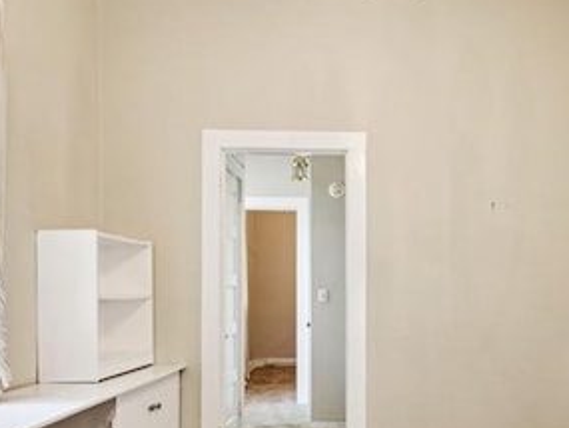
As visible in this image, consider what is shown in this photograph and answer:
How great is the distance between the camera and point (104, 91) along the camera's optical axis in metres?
4.22

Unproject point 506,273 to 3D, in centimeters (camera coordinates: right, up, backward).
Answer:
(142, -37, -378)

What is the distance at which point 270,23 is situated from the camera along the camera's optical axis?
414cm

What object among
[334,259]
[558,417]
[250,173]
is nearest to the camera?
[558,417]

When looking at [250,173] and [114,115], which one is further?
[250,173]

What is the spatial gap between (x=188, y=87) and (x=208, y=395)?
1.94 metres

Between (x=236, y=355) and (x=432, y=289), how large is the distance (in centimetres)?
178

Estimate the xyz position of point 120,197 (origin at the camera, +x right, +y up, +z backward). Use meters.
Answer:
(-1.00, 0.09, -4.13)

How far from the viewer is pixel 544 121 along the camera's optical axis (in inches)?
151

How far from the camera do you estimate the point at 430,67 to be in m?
3.98

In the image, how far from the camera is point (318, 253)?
5853 mm

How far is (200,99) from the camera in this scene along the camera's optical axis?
163 inches

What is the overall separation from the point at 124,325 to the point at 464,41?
109 inches

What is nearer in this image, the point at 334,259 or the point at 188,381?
the point at 188,381

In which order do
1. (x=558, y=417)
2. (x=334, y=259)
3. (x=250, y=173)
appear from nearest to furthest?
(x=558, y=417)
(x=334, y=259)
(x=250, y=173)

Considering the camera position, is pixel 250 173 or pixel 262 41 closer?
pixel 262 41

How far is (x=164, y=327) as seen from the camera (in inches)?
158

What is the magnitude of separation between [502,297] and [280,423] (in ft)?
8.63

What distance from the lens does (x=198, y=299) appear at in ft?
13.1

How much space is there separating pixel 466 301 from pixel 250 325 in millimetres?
6910

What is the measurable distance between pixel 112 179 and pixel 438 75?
215cm

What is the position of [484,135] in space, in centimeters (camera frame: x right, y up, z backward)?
(128, 50, -389)

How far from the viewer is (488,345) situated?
375cm
